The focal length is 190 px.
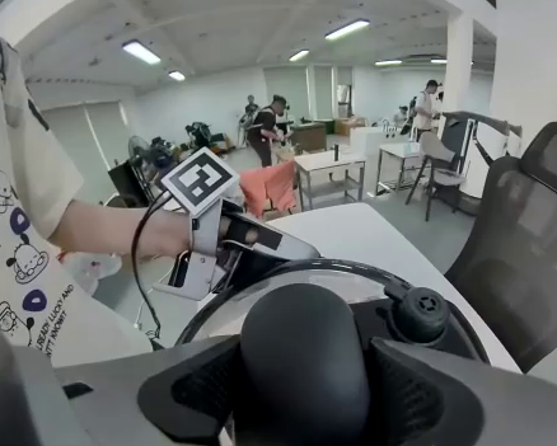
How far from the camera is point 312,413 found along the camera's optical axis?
2.15 inches

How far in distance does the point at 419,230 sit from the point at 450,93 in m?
1.923

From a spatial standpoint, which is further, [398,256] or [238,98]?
[238,98]

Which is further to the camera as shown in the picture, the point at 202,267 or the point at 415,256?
the point at 415,256

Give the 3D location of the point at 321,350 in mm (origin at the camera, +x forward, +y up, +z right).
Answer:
(64, -49, 15)

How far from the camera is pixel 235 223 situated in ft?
0.662

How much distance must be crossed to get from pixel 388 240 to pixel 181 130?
20.924 ft

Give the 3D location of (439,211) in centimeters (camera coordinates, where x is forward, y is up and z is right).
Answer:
(175.6, 17.6, 181.6)

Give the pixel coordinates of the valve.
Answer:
(420,313)

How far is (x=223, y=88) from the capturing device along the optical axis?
513.0 cm

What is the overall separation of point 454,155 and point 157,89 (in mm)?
6802

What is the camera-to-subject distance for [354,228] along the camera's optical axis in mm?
568

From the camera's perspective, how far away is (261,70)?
201.64 inches

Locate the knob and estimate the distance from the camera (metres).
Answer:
[302, 348], 0.065 metres

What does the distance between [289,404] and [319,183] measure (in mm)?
2535

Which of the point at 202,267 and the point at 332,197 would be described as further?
the point at 332,197

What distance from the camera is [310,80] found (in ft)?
17.856

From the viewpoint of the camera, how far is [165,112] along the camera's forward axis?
4.930 metres

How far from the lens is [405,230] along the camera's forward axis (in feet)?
5.415
